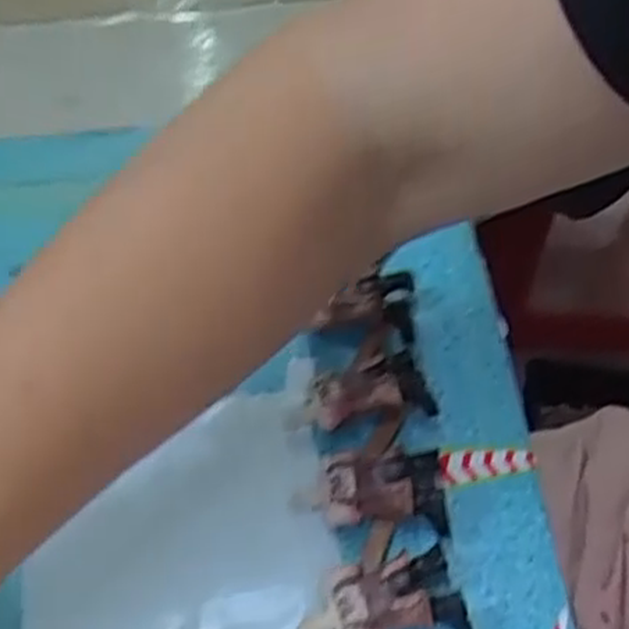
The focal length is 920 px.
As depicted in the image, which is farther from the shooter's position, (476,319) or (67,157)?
(67,157)

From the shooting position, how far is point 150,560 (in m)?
0.351

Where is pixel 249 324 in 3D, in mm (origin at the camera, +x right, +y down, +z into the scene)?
(-21, 4, 296)

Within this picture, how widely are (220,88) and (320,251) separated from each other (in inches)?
2.29

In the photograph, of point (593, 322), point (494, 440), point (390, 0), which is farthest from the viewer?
point (593, 322)

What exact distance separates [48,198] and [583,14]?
279mm

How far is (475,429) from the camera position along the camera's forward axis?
384mm

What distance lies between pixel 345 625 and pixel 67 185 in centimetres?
26.4

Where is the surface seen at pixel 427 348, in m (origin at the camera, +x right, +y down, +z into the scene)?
(0.051, 0.015, 0.408)

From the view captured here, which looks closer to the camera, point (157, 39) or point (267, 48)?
point (267, 48)

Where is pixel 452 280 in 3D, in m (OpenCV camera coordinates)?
(0.065, -0.016, 0.430)

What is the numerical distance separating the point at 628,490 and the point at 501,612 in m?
0.183

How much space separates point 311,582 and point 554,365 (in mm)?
860

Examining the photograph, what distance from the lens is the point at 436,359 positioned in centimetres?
40.7

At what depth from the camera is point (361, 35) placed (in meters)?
0.284

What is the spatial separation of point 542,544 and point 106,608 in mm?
169

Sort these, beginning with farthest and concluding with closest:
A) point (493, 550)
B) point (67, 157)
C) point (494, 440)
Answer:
point (67, 157) → point (494, 440) → point (493, 550)

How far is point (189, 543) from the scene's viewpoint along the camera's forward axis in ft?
1.179

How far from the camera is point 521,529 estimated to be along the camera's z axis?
1.158 ft

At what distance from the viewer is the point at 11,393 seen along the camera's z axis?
0.856 feet

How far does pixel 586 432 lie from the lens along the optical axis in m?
0.566

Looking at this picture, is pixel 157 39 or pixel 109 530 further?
pixel 157 39

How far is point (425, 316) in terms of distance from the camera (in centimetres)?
41.4
